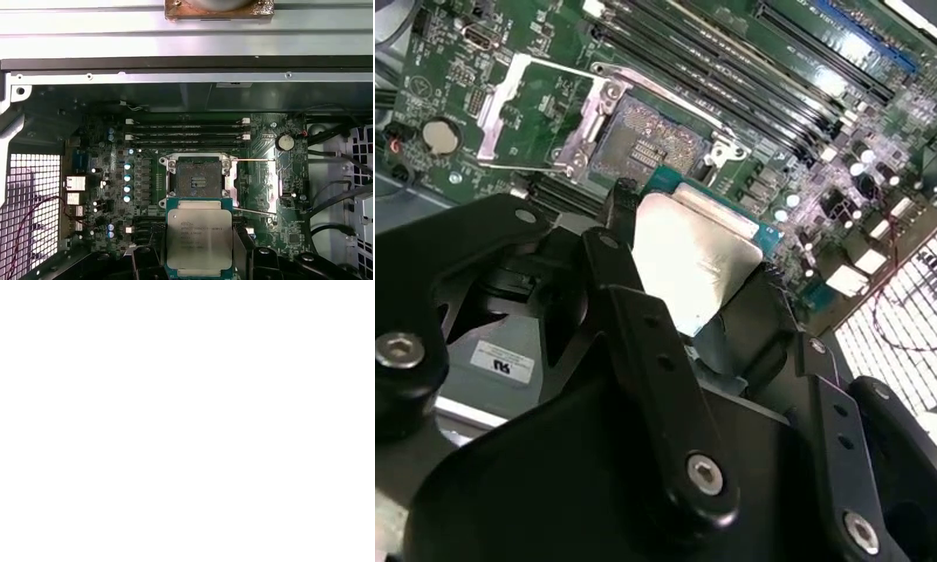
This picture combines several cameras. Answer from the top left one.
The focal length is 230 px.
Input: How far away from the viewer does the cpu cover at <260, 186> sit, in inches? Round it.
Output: Roughly 12 inches from the viewpoint.
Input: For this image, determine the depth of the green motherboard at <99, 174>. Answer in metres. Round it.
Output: Approximately 0.30 metres.
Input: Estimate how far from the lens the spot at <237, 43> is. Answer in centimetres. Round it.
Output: Depth: 33 centimetres.
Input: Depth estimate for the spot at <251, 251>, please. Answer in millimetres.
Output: It's 113 millimetres away.
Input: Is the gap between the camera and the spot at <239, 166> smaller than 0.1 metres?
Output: no
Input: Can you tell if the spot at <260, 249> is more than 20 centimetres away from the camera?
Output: no
